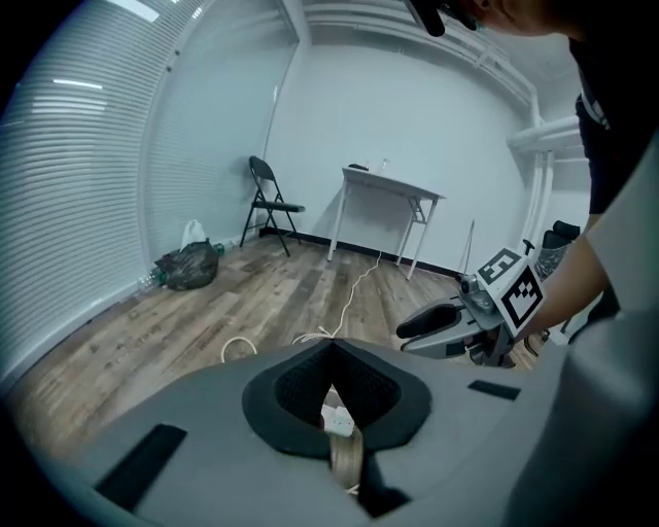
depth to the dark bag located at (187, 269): 23.5 in
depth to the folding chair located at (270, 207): 45.6 in
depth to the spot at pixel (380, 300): 36.3 in
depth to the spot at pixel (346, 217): 65.4 in
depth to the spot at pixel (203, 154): 27.3 in
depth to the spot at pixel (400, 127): 49.0 in
